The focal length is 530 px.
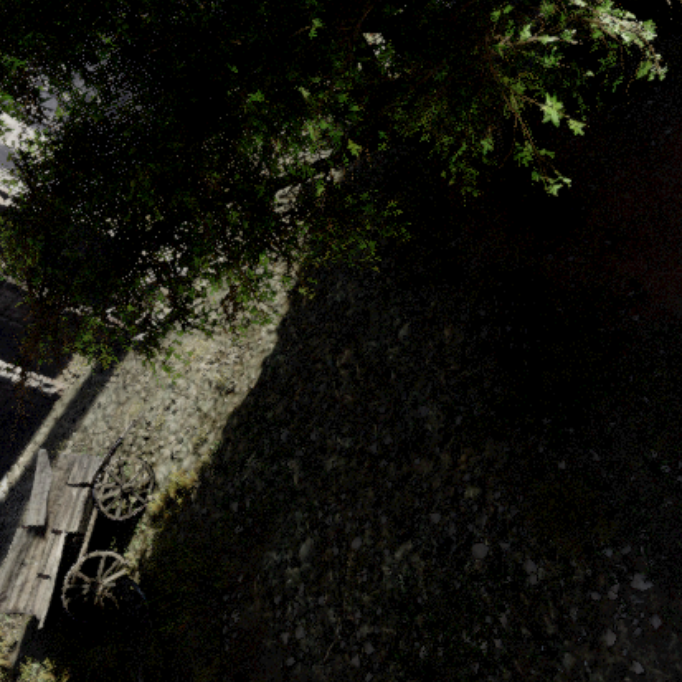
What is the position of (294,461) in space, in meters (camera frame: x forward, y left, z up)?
(9.94, 0.75, -2.10)

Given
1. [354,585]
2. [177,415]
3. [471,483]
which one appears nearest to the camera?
[471,483]

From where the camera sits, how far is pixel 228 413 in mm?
11666

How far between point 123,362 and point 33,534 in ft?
15.2

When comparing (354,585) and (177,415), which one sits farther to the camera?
(177,415)

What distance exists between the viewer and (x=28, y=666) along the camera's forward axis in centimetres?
1206

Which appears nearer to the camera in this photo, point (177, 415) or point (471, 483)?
point (471, 483)

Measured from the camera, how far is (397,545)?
7.95 m

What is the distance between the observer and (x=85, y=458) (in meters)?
12.6

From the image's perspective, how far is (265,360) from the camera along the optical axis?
11.7 metres

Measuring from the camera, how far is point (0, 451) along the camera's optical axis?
1638 centimetres

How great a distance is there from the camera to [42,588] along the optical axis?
11.8 m

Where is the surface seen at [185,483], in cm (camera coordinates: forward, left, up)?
(1143, 301, -276)

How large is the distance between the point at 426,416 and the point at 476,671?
336 centimetres

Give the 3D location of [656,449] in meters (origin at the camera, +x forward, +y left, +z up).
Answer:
(6.15, -3.86, -1.31)

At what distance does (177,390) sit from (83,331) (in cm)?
759

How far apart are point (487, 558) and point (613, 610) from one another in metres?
1.60

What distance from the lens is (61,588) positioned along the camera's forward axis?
1083 centimetres

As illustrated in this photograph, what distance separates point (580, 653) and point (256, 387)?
751cm

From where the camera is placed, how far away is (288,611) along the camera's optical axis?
28.7 ft

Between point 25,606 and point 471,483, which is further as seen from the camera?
point 25,606

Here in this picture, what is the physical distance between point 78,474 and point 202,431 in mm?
2953

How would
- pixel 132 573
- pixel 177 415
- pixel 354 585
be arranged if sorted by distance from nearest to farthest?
pixel 354 585 < pixel 132 573 < pixel 177 415
